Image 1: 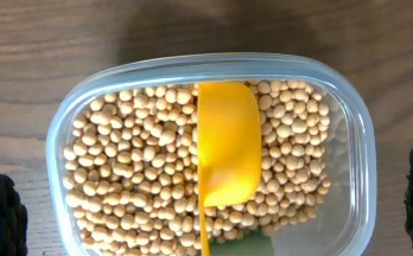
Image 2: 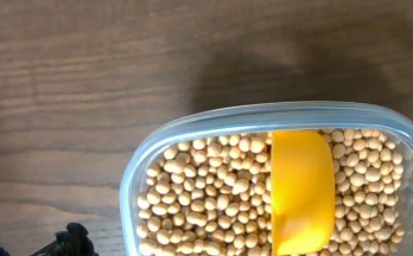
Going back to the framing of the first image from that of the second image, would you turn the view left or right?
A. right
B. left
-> A
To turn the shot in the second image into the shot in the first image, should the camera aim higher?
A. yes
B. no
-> B
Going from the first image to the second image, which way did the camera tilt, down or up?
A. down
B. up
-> B
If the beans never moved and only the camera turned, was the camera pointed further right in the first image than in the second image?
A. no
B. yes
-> B
